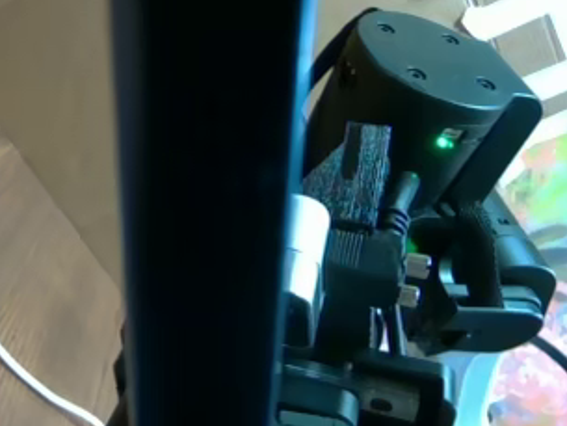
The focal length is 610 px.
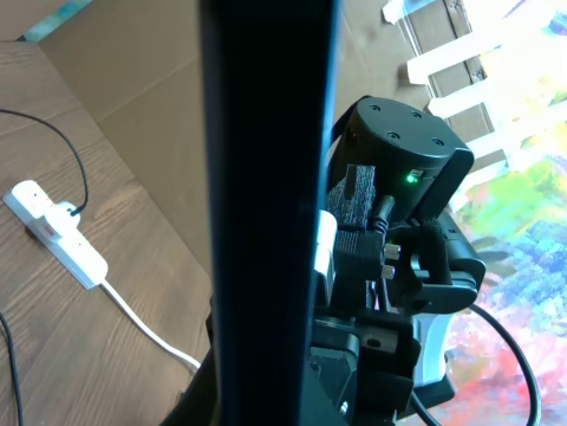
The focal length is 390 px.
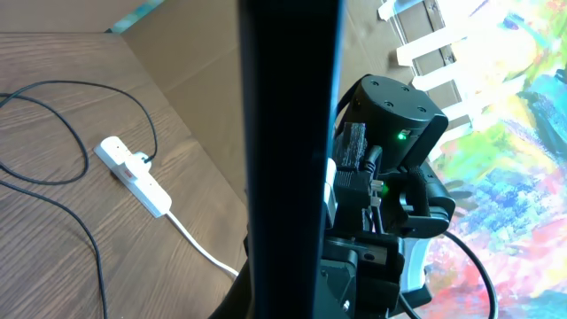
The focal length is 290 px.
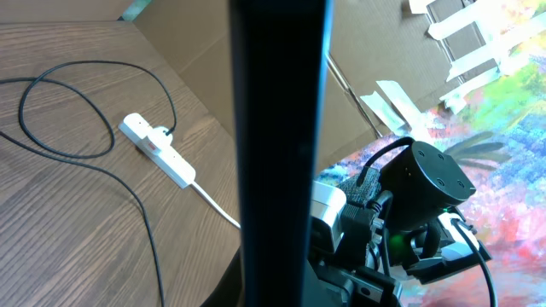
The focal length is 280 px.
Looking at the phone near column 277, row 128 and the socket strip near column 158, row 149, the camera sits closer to the phone.
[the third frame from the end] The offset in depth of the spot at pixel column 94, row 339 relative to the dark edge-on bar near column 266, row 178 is 56 centimeters.
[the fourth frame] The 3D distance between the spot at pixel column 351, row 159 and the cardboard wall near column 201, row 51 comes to 66 centimeters.
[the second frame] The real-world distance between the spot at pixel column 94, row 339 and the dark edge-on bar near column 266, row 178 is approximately 67 centimeters.
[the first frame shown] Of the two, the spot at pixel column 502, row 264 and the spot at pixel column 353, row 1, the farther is the spot at pixel column 353, row 1.
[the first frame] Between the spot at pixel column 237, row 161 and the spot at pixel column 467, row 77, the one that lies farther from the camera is the spot at pixel column 467, row 77.
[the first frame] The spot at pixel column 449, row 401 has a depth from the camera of 18 centimeters.
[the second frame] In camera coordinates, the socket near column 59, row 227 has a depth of 58 centimeters.
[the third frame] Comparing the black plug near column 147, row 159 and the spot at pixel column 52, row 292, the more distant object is the black plug near column 147, row 159.
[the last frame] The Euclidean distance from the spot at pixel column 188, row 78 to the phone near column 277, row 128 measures 98 centimeters.
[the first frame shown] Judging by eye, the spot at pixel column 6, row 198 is 86 centimeters from the camera.
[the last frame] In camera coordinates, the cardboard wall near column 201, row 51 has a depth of 91 centimeters.
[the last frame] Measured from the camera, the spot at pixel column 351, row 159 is 106 centimeters away.
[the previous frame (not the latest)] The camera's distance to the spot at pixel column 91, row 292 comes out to 46 centimeters.
